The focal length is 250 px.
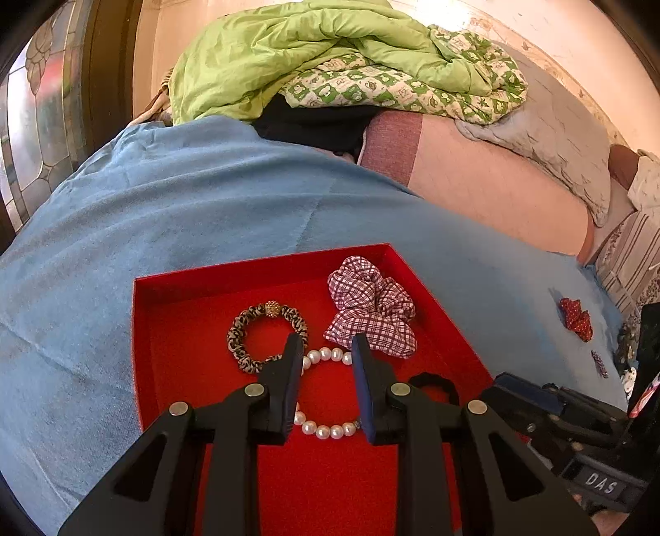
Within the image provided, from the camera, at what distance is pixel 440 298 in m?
0.263

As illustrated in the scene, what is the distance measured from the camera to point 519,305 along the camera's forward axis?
288 millimetres

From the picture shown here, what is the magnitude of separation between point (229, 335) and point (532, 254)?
608 millimetres

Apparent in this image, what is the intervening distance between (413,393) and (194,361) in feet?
0.471

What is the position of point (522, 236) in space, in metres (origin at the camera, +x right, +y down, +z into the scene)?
(0.491, -0.098, 0.493)

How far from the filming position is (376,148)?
47.4cm

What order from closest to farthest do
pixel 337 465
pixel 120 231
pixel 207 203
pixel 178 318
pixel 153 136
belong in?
pixel 337 465
pixel 178 318
pixel 120 231
pixel 207 203
pixel 153 136

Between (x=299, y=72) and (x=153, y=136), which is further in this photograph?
(x=299, y=72)

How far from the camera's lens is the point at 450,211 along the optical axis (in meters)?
0.457

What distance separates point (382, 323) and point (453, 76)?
1.655ft

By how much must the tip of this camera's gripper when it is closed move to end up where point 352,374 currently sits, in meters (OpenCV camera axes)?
(0.018, 0.037, 0.043)

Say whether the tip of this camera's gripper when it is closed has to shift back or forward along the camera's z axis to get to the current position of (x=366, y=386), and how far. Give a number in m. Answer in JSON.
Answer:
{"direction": "back", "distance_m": 0.048}

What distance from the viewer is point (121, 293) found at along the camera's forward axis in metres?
0.164

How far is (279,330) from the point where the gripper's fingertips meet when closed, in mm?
66

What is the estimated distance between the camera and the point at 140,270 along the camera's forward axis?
184 millimetres

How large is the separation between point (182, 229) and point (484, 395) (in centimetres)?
29.1

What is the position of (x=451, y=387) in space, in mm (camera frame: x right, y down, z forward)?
(102, 93, 176)

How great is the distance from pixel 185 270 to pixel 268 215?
145 mm

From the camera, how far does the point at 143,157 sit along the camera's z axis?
1.047 feet

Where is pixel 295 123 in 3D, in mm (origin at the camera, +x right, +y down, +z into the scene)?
(-68, -315, 456)

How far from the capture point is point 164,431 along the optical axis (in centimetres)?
5.2

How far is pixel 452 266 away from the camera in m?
0.312

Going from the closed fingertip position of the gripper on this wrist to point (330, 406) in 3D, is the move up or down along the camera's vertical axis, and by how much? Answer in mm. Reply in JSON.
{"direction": "down", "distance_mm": 53}

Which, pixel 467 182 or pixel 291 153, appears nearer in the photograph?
pixel 291 153

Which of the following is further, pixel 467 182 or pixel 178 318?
pixel 467 182

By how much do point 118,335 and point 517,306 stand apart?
17.91 inches

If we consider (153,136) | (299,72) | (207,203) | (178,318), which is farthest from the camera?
(299,72)
